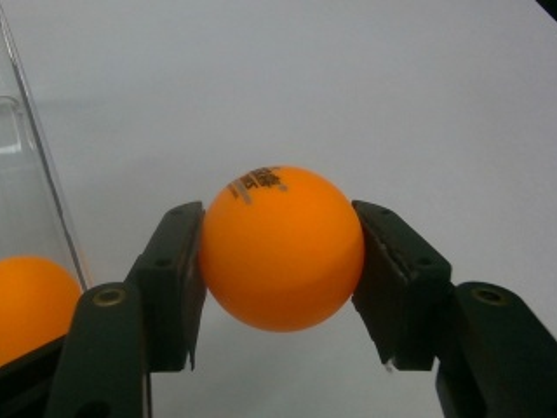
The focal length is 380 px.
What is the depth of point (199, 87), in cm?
24.8
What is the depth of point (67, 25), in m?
0.242
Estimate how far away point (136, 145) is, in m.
0.216
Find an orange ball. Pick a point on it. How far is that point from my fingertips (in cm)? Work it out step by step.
Where the fingertips would meet: pixel (272, 234), depth ≈ 11.4 cm
Orange ball: pixel (282, 232), depth ≈ 6.5 cm
Ahead = object depth - fingertip depth = 6.5 - 11.4 = -4.9 cm
Right of the fingertips ≈ -0.2 cm
Down from the fingertips ≈ -0.3 cm
Total distance = √(ahead² + right² + down²) = √((-4.9)² + (-0.2)² + (-0.3)²) = 4.9 cm
